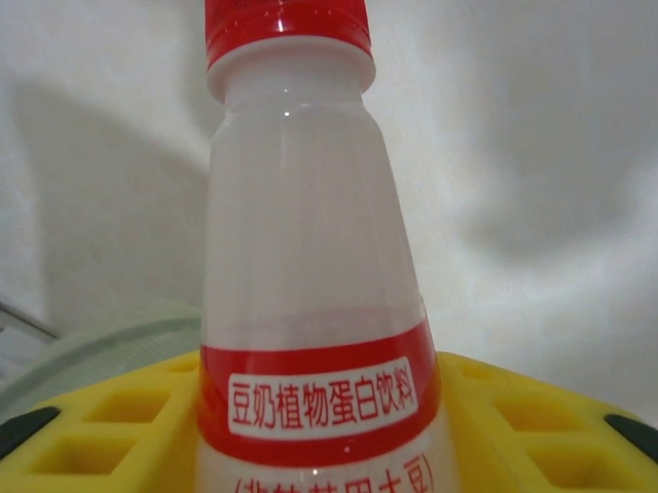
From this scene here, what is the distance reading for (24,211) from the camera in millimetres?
419

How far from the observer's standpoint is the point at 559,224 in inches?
11.27

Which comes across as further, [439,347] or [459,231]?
[439,347]

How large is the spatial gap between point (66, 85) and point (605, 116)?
0.408 meters

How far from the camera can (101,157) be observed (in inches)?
14.27

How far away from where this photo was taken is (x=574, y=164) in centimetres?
26.6

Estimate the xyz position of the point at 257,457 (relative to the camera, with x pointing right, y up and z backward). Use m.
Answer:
(-0.009, -0.029, -0.054)

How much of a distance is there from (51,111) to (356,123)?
39.4 cm

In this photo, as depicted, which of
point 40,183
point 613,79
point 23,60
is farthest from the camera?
point 40,183

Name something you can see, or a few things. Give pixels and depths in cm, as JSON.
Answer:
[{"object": "held bottle", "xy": [308, 256], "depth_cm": 5.6}]

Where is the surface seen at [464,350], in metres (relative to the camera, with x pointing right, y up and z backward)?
(0.122, -0.095, -0.360)

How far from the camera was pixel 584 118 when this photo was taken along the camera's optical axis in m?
0.251

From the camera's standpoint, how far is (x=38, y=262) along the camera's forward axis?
45.1 centimetres

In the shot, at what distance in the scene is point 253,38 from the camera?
6.3cm

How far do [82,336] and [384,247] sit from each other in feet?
0.697

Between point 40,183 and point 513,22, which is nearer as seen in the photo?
point 513,22

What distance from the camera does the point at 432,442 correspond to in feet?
0.205

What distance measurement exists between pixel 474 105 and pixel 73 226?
0.394 m
